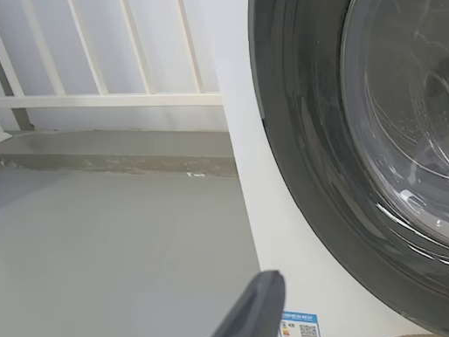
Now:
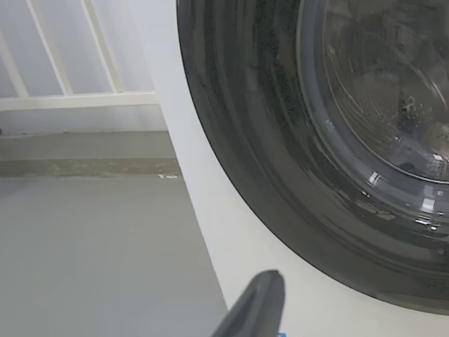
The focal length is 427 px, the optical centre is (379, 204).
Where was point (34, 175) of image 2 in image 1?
[66, 170]
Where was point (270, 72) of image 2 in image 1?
[321, 78]
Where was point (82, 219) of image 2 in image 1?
[114, 212]
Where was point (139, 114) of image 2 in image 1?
[168, 115]
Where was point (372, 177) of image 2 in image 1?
[400, 178]
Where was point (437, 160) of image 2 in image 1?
out of view
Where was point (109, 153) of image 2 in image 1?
[140, 150]
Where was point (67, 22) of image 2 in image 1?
[107, 25]
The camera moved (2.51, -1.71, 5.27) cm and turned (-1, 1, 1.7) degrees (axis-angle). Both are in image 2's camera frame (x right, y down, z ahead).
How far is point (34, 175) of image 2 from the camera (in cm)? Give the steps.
Match in image 1: (66, 170)
Lens distortion: too large to triangulate
Estimated depth ≈ 129.9 cm
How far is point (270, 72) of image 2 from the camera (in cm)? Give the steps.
Match in image 1: (321, 78)
Lens distortion: small
Corrected for the turn = (321, 78) rotated by (1, -1, -1.7) degrees = (309, 71)
Disparity in x = 309 - 270 = 39 px
Pixels from centre = 309 - 379 = -70 px
Depth = (focal length × move right - pixels from centre × move ahead) / disparity = (427 × 2.51 - (-70) × 5.27) / 39 = (1071.77 - (-368.9)) / 39 = 1440.67 / 39 = 36.9 cm
